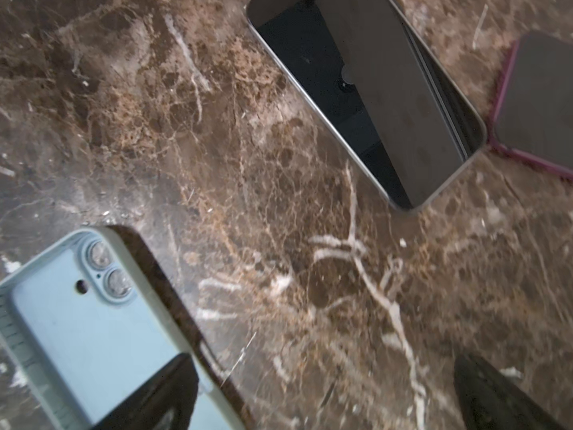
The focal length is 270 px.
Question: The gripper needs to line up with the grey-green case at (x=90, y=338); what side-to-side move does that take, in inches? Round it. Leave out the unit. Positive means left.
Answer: 5

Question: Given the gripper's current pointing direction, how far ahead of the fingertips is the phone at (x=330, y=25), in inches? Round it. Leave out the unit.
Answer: 5

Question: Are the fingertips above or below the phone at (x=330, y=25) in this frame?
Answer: below

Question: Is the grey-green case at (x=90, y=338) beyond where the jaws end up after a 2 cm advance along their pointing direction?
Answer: yep

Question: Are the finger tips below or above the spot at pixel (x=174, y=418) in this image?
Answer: above

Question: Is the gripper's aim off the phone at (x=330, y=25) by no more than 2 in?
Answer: nope

